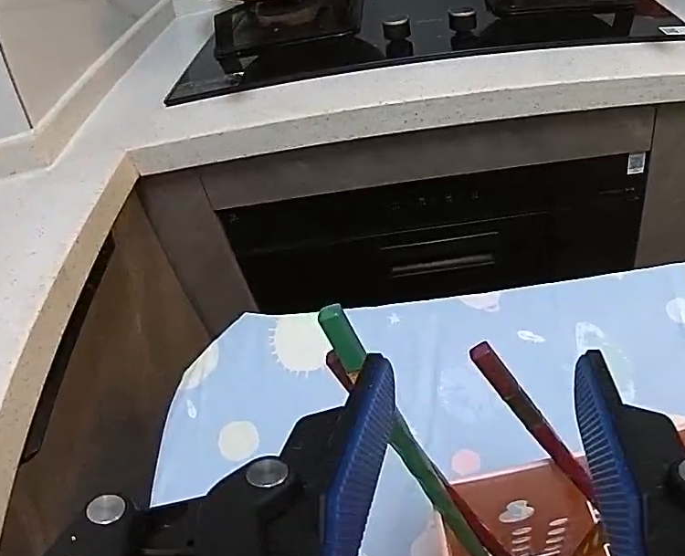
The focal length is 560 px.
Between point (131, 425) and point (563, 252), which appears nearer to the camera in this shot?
point (131, 425)

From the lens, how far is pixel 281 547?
7.5cm

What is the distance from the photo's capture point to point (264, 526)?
78 mm

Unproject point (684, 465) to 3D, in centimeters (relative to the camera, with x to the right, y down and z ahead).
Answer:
(4.9, 3.0, 6.9)

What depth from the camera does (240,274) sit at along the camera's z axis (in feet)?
2.72

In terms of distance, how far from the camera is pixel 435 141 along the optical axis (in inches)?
25.70

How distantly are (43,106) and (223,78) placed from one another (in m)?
0.27

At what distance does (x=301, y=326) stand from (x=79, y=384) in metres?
0.27

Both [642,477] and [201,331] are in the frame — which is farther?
[201,331]

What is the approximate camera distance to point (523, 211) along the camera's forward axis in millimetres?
726

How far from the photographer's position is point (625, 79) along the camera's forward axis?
56.4cm

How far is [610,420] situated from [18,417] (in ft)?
1.57

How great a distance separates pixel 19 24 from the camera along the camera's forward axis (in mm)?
612

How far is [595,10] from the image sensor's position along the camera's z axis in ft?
2.30

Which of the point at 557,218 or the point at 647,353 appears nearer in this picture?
the point at 647,353

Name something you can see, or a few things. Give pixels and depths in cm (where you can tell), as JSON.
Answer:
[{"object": "green chopstick", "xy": [421, 462], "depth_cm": 17.6}, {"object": "dotted tablecloth", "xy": [673, 301], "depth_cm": 39.2}, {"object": "pink utensil basket", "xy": [559, 549]}]

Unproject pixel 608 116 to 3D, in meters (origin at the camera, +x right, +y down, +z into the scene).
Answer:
(0.322, -0.198, 0.611)

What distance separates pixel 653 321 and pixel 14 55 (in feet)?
2.57
